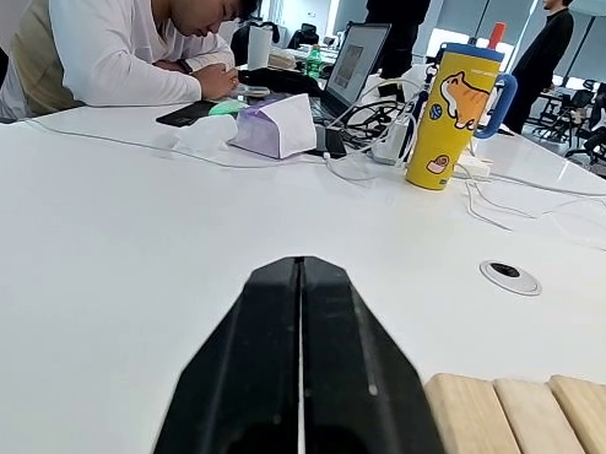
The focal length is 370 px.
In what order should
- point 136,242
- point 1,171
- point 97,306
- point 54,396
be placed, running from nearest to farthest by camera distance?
1. point 54,396
2. point 97,306
3. point 136,242
4. point 1,171

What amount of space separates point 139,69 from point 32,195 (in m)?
0.451

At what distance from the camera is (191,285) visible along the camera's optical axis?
27.6 centimetres

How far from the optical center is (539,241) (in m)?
0.498

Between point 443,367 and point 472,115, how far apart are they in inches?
17.23

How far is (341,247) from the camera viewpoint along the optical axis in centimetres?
37.9

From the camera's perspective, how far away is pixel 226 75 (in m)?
0.927

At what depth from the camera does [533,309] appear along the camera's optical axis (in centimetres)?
34.0

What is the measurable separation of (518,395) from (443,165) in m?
0.449

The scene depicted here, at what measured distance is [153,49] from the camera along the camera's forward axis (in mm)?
938

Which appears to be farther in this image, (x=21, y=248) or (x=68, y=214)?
(x=68, y=214)

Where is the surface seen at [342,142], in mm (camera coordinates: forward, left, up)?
(796, -84, 177)

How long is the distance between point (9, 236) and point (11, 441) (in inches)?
7.38

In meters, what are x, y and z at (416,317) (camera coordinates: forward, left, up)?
(0.295, -0.090, -0.072)

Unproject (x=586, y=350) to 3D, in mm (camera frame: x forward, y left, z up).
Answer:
(300, -228, -99)

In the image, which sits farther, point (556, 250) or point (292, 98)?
point (292, 98)

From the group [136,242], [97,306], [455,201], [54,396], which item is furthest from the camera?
[455,201]

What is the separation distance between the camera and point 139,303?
249 mm

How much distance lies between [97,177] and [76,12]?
1.475ft

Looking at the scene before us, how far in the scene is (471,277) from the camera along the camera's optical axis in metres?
0.373

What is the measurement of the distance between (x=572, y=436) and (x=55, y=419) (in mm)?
259

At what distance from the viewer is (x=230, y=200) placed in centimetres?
42.7
